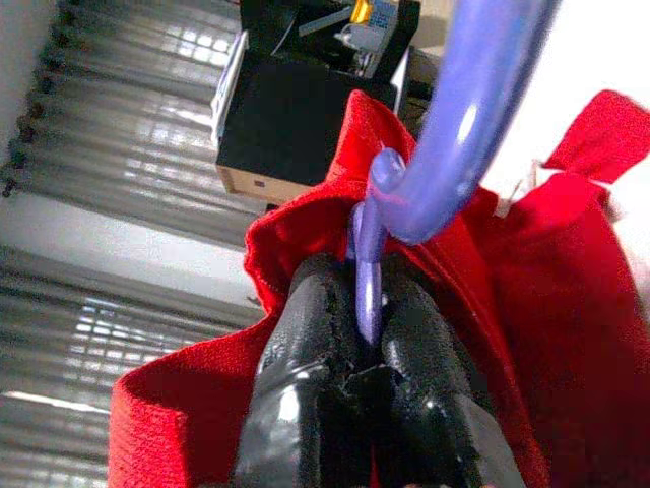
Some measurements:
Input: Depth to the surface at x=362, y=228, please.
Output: 6.8 cm
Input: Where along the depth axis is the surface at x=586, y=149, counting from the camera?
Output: 25.7 cm
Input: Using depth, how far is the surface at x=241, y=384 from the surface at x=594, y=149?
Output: 25.9 cm
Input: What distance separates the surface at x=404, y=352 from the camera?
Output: 6.1 cm
